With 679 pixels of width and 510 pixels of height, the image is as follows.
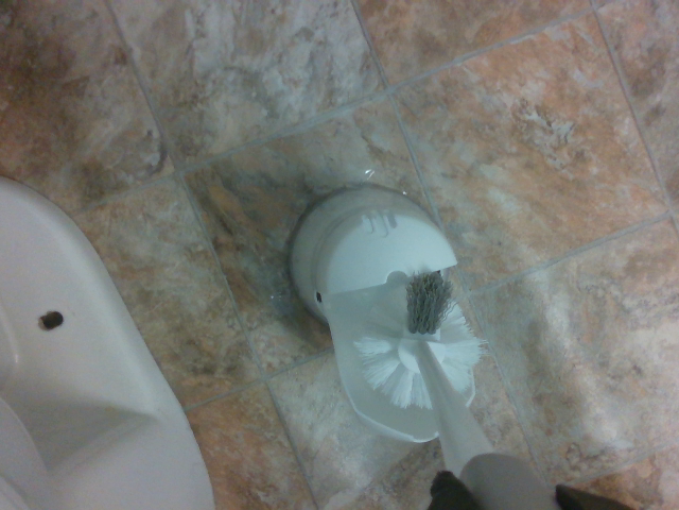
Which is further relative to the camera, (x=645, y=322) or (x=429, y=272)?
(x=645, y=322)

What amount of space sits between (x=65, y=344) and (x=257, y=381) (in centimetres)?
16.6

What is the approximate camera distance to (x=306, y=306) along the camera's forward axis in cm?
57.5

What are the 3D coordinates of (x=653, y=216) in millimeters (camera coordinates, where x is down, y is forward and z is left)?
(-30, 583, -280)

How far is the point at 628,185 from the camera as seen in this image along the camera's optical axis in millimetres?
582

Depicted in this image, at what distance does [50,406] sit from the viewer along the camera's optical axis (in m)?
0.551

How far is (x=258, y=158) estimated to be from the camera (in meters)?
0.569

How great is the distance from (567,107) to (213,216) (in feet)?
1.078

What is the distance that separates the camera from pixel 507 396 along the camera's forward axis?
0.585 meters

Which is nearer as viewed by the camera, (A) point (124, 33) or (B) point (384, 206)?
(B) point (384, 206)

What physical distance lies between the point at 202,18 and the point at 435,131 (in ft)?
0.741

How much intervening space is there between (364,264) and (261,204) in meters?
0.200

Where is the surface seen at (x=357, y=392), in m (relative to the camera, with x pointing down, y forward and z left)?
(0.097, 0.436, -0.011)

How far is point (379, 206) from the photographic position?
1.483 feet

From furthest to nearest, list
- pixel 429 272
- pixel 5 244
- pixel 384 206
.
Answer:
pixel 5 244, pixel 384 206, pixel 429 272

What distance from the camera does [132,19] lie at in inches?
22.05

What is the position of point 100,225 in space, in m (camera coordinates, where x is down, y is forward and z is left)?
(-0.021, 0.567, 0.211)

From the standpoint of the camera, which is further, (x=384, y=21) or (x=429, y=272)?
(x=384, y=21)

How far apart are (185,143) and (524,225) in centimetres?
31.0

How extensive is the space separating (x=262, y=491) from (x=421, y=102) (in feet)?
1.233

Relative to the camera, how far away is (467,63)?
572 mm

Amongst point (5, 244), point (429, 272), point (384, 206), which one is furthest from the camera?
point (5, 244)

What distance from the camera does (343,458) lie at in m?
0.583
